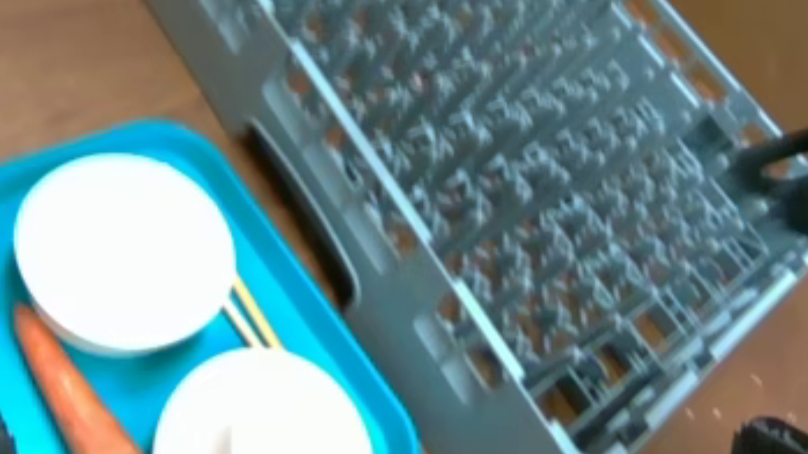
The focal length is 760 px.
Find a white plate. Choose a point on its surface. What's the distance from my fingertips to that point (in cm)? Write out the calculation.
Where the fingertips would meet: pixel (364, 444), depth ≈ 9.5 cm
White plate: pixel (126, 253), depth ≈ 42.7 cm
Ahead = object depth - fingertip depth = 42.7 - 9.5 = 33.2 cm
Right of the fingertips ≈ -13.9 cm
Down from the fingertips ≈ 0.9 cm
Straight-line distance = √(ahead² + right² + down²) = √(33.2² + (-13.9)² + 0.9²) = 36.0 cm
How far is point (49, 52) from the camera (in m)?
0.532
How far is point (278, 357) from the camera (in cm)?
42.4
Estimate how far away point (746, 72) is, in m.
0.908
